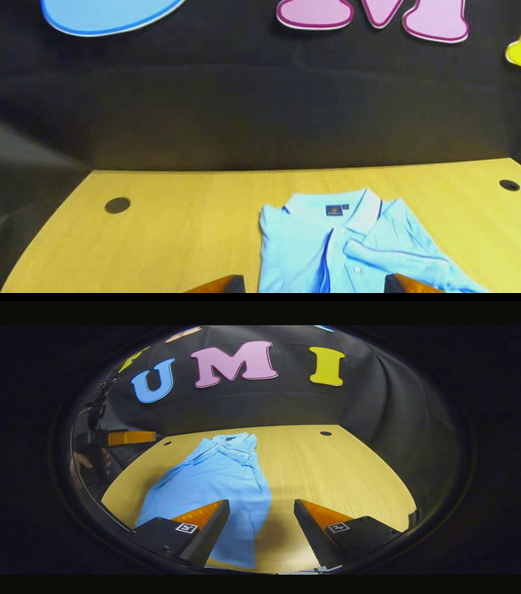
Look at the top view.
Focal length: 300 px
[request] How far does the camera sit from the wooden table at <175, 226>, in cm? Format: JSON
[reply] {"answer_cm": 43.0}
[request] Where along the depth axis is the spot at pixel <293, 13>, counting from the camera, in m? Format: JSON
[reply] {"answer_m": 0.384}
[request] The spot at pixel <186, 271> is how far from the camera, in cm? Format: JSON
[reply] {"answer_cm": 34.2}
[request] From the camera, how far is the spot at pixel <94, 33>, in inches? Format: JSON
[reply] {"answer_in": 14.7}
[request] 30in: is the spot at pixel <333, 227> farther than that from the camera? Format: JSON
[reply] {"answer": false}
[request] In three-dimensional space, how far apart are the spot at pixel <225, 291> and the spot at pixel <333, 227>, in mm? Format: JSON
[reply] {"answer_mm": 301}
